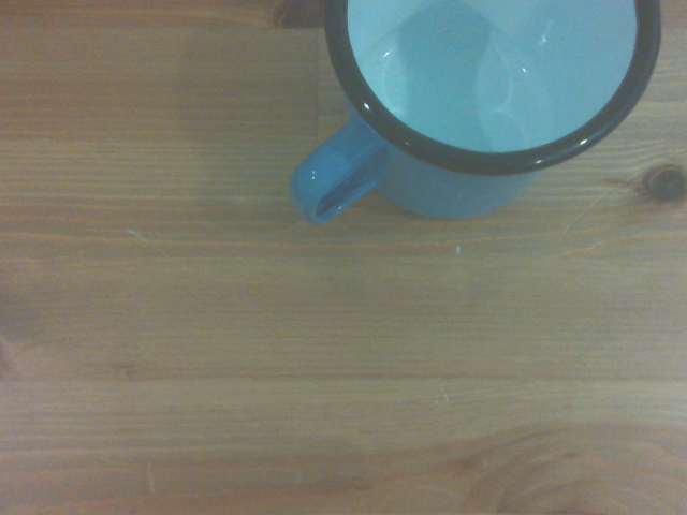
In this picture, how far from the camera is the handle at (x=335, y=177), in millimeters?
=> about 182 mm
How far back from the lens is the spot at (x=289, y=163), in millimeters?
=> about 252 mm
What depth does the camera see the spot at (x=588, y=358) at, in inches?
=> about 9.5 in
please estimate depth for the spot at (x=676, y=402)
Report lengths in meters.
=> about 0.238 m
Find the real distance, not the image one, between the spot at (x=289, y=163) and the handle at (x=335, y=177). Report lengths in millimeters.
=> about 74 mm
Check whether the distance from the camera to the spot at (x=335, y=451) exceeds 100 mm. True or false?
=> true
